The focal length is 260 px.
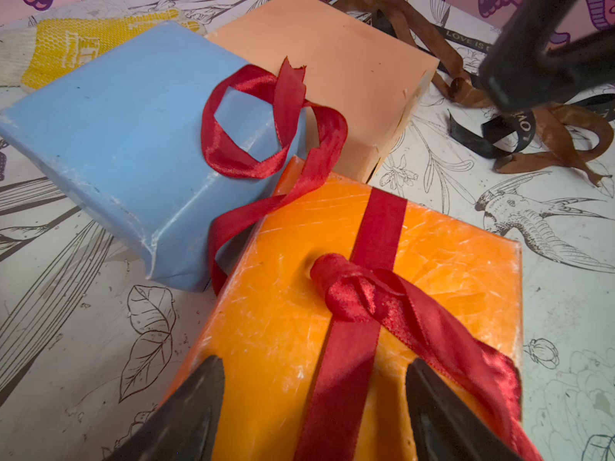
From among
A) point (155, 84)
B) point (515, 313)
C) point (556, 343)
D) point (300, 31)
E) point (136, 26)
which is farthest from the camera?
point (136, 26)

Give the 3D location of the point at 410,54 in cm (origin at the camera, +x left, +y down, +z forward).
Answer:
(-9.3, -14.7, 22.6)

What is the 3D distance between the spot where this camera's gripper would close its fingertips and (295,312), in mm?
24

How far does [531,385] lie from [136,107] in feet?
1.004

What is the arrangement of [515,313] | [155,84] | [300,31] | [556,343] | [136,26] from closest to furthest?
[515,313], [155,84], [556,343], [300,31], [136,26]

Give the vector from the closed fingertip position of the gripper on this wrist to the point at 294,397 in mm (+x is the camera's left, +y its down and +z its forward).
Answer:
(8, 9, 2)

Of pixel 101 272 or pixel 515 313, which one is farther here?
pixel 101 272

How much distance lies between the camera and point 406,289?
10.0 cm

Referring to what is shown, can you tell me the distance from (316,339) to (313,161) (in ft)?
0.258

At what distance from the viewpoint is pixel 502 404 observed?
0.278ft

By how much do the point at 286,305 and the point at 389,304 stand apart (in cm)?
4.3

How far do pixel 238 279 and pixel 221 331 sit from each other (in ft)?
0.068

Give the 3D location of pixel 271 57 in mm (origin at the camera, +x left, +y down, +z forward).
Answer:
(29, -131, 209)

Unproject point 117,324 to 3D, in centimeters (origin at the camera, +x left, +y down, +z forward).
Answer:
(12.5, 5.8, 17.7)

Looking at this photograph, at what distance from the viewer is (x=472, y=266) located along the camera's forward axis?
12.2 centimetres

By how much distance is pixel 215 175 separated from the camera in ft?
0.455

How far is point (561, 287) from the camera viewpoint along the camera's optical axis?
0.206 m

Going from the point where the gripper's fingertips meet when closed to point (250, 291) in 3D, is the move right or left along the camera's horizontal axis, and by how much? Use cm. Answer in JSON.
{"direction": "left", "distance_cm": 2.8}

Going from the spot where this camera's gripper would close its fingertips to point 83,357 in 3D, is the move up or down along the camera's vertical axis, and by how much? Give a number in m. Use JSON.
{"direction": "down", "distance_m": 0.025}

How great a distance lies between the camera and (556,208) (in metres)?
0.241

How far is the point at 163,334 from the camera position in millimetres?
176

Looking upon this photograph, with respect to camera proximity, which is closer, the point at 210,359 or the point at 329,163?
the point at 210,359

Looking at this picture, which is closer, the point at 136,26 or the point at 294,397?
the point at 294,397

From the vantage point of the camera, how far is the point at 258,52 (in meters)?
0.211

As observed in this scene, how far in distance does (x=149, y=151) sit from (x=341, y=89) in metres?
0.140

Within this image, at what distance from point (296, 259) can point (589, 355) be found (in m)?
0.236

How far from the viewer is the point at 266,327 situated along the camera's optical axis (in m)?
0.107
